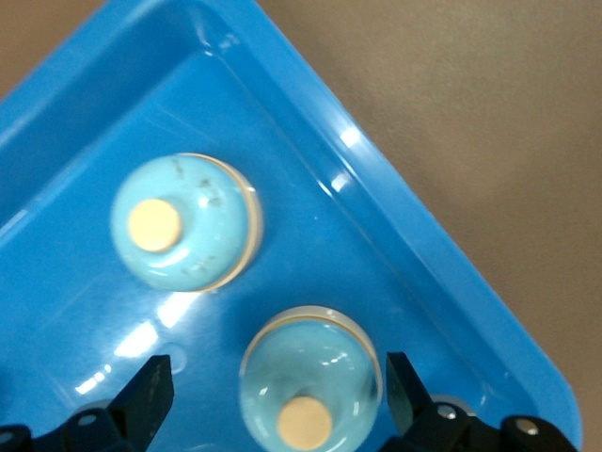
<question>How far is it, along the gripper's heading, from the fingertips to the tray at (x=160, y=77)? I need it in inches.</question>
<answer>~1.1 inches</answer>
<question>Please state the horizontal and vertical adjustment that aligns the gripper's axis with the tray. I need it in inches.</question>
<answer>Left: 2.3 inches, up: 5.1 inches</answer>
